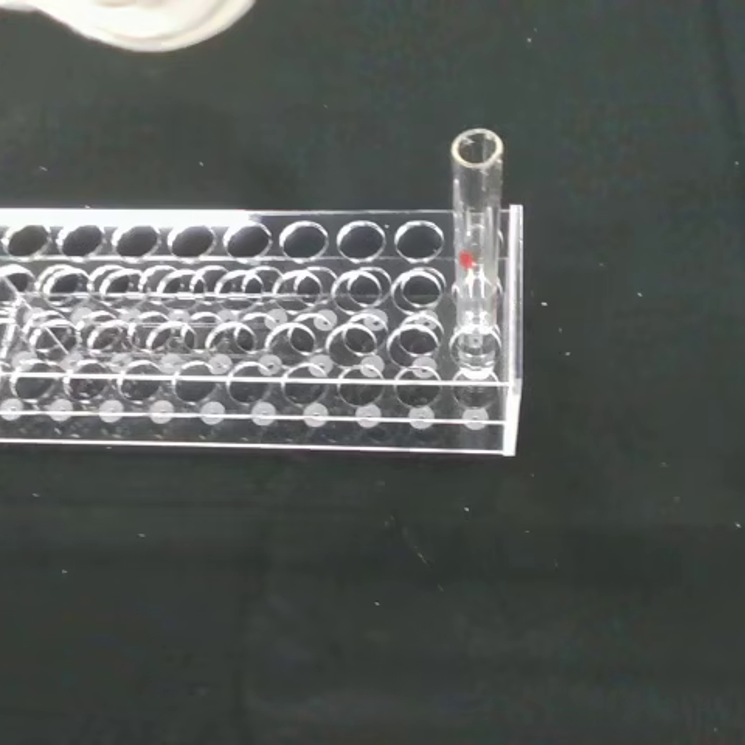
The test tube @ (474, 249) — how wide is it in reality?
~1.5 centimeters
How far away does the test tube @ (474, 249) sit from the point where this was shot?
~34.1 centimeters
